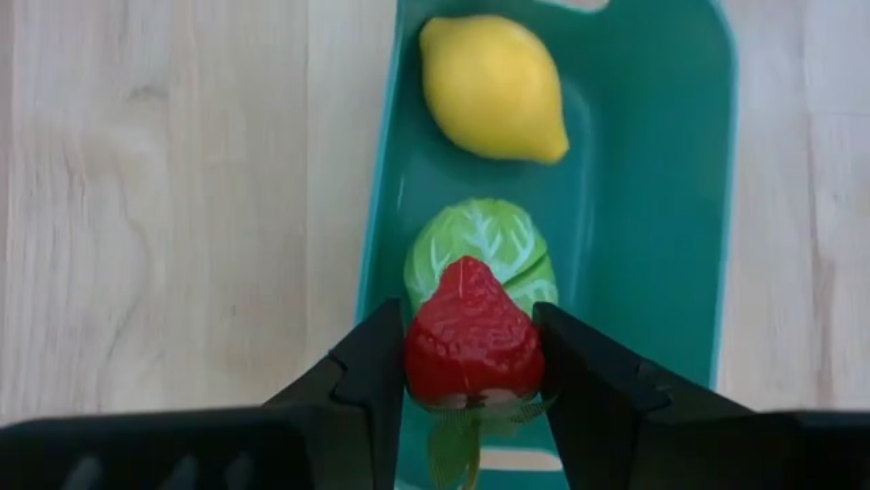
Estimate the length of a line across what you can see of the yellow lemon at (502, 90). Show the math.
True size ≈ 4.4 cm
Endpoints: (424, 96), (560, 86)
Size in pixels = √((560 - 424)² + (96 - 86)²) = 136 px
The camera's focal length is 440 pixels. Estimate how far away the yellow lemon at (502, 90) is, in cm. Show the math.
Distance from the camera = focal length × true size / size in pixels = 440 × 4.4 / 136 = 14.2 cm
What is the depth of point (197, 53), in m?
0.151
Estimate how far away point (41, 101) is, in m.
0.140
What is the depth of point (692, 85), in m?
0.152
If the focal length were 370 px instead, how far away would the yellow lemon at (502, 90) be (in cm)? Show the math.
Distance from the camera = focal length × true size / size in pixels = 370 × 4.4 / 136 = 12.0 cm
